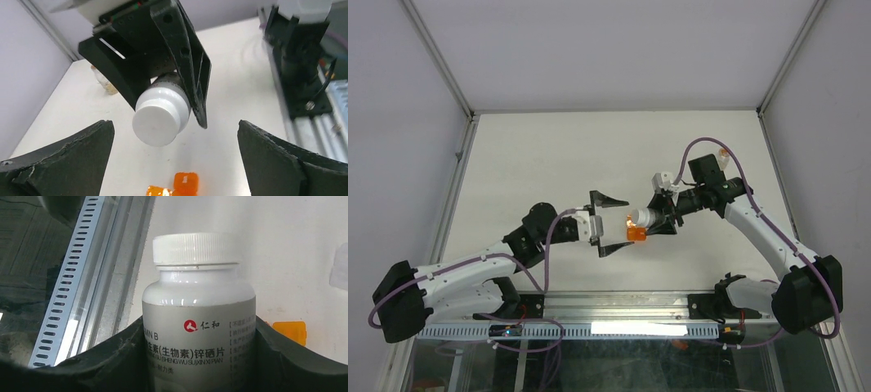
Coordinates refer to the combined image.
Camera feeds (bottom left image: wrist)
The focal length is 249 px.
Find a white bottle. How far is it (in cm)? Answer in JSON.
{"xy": [200, 343], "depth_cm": 9.0}
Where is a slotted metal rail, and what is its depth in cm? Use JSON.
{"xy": [95, 260], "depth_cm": 38.2}
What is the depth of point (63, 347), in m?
0.34
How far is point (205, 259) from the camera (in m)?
0.09
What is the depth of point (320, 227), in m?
0.36
